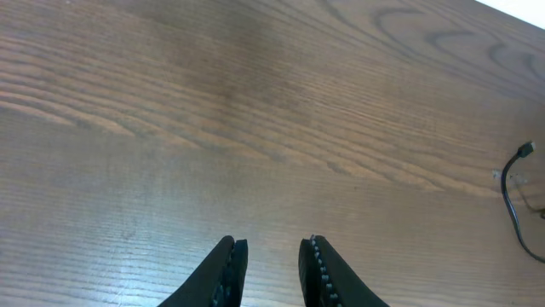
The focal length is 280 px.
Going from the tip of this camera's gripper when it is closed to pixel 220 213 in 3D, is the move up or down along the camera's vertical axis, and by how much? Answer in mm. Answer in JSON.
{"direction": "down", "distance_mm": 38}

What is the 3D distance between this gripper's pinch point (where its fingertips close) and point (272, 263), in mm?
269

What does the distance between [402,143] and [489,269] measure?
0.254 metres

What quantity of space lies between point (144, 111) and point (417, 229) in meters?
0.409

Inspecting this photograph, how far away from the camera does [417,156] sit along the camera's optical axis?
1.389 ft

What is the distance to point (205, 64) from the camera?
0.345m

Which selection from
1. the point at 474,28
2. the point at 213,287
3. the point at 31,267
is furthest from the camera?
the point at 474,28

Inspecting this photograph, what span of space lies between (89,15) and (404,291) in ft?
1.769

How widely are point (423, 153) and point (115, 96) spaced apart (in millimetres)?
433

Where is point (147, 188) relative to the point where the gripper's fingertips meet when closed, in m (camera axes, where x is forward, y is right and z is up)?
(0.217, -0.143, -0.006)

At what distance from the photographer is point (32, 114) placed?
28.7cm

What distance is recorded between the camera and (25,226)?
277mm

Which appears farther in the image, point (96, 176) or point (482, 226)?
point (482, 226)

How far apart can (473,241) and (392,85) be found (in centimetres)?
28.1

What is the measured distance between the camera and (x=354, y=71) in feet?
1.334

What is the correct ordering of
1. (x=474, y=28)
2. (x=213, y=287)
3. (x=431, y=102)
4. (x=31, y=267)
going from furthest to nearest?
(x=474, y=28)
(x=431, y=102)
(x=31, y=267)
(x=213, y=287)

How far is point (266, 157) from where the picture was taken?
0.355m

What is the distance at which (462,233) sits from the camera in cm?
43.4

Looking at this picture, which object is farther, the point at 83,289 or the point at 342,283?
the point at 83,289

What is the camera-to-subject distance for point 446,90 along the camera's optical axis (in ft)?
1.490

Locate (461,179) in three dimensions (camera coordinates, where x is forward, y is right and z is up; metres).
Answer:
(0.444, 0.302, -0.041)

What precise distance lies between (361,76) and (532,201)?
392 mm

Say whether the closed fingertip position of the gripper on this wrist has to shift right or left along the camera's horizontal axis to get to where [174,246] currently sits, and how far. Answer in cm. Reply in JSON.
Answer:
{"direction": "left", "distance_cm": 11.2}

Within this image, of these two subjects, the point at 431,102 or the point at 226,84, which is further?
the point at 431,102

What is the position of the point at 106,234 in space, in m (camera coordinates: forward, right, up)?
(0.296, -0.181, -0.087)

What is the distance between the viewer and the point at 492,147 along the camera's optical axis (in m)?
0.471

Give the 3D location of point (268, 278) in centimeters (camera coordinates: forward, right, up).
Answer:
(34.1, -0.7, -15.4)
